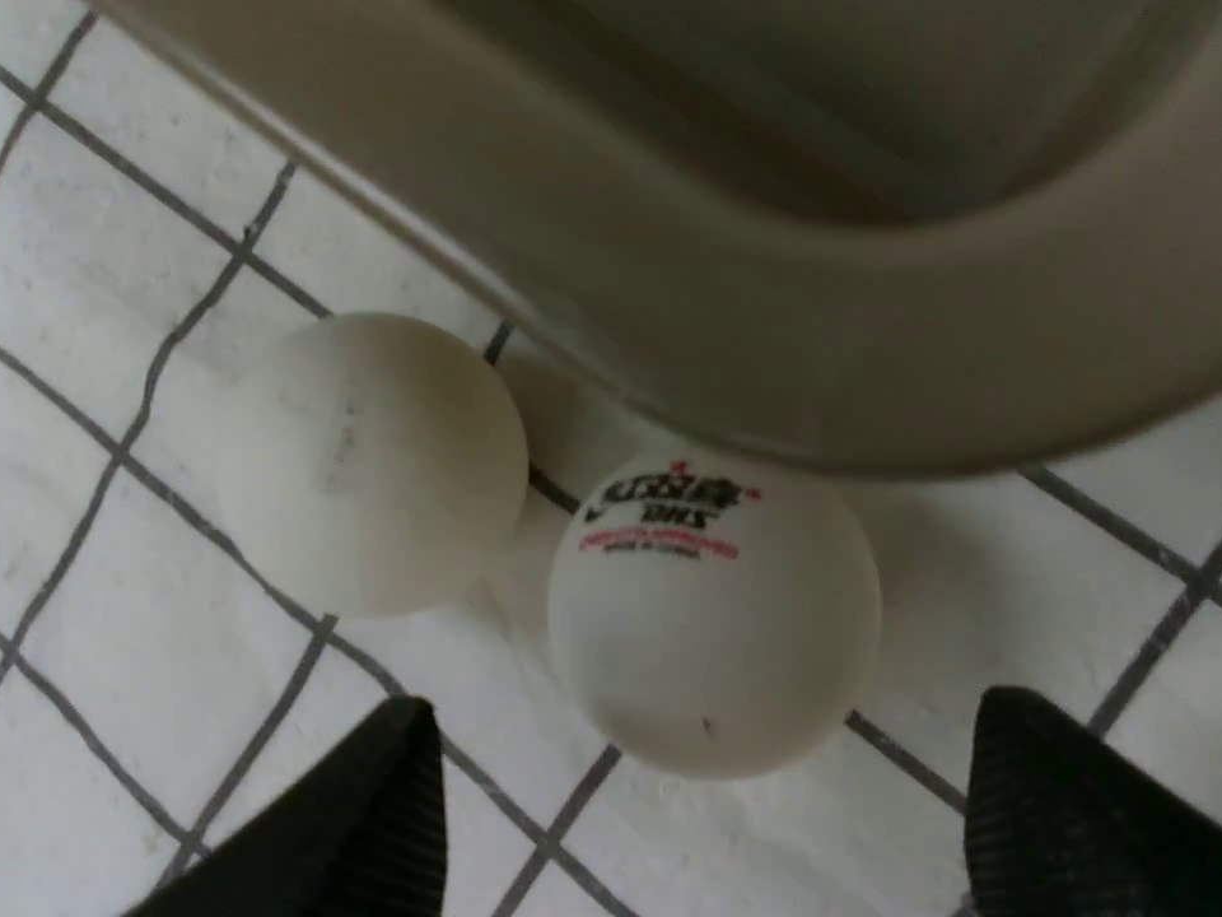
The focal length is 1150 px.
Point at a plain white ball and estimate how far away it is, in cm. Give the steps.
Position in the image: (369, 482)
Edges: (219, 464), (527, 464)
Span in pixels = 527 - 219 = 308 px
Physical span ≈ 3.9 cm
Depth = focal length * physical span / span in pixels = 1150 * 3.9 / 308 = 14.6 cm
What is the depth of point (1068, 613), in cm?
14.8
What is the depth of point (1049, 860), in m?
0.10
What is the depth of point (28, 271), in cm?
19.9
